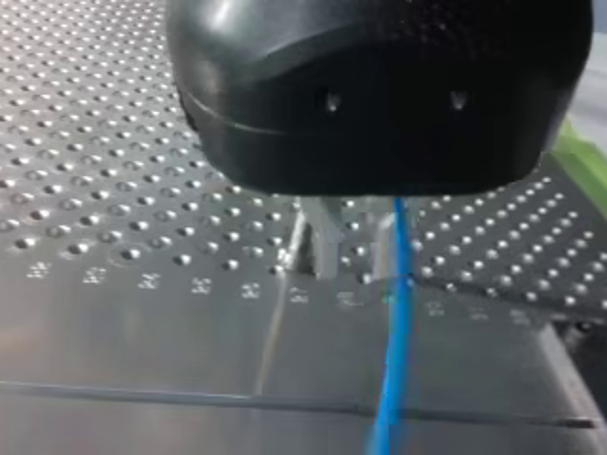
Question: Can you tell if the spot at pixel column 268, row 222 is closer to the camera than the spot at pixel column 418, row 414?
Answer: no

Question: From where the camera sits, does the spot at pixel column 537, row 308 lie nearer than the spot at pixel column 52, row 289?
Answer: no

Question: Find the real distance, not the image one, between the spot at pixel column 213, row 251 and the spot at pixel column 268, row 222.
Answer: approx. 3.6 centimeters

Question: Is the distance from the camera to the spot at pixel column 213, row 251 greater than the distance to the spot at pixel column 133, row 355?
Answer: yes

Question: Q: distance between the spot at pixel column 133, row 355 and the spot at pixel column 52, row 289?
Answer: approx. 4.4 centimeters

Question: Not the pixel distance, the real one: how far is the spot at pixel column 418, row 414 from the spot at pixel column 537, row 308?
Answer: approx. 9.6 centimeters

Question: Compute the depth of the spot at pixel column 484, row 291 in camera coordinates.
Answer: approx. 26.4 centimeters

